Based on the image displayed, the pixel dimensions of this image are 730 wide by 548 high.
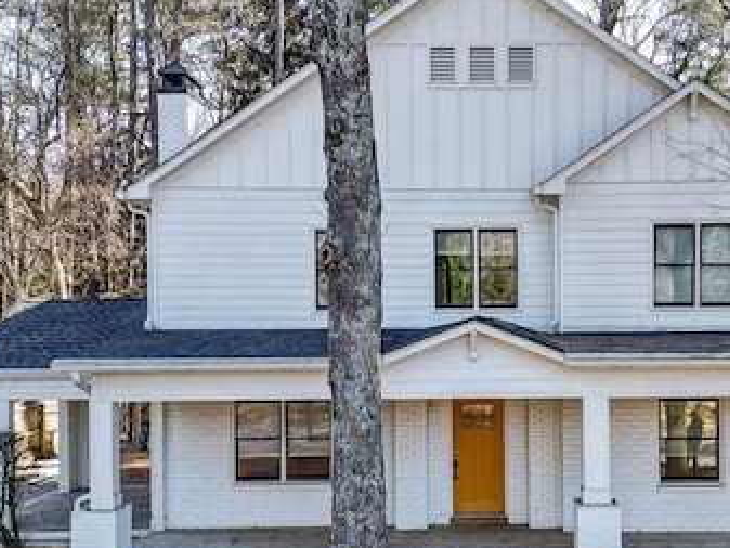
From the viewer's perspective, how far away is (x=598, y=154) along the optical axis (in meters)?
11.7

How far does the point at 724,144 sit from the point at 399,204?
16.1 ft

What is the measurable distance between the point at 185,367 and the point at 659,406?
21.8ft

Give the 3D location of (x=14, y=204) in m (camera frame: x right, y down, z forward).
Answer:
(-8.45, -1.66, 22.03)

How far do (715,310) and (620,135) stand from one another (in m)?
2.95

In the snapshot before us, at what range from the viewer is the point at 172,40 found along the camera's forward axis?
954 inches

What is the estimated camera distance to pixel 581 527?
389 inches

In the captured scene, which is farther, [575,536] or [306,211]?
[306,211]

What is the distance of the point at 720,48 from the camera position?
817 inches

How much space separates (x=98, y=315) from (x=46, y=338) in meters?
1.04

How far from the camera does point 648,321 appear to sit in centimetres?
1180

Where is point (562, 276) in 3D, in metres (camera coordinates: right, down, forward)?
(2.92, 0.03, 12.04)

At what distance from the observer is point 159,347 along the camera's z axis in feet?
38.7

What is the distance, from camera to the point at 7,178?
21.5 metres

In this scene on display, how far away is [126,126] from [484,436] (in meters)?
16.3

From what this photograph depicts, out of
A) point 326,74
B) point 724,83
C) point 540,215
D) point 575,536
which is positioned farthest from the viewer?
point 724,83

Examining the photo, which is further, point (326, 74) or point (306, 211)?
point (306, 211)

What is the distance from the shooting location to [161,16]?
963 inches

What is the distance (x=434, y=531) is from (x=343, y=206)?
22.1 ft

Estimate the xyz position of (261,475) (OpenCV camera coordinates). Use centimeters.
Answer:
(-156, 309, 1299)

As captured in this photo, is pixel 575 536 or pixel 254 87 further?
pixel 254 87

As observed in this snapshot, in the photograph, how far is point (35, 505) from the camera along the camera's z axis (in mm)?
15168

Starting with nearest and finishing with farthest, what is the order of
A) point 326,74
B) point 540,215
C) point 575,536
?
point 326,74 < point 575,536 < point 540,215
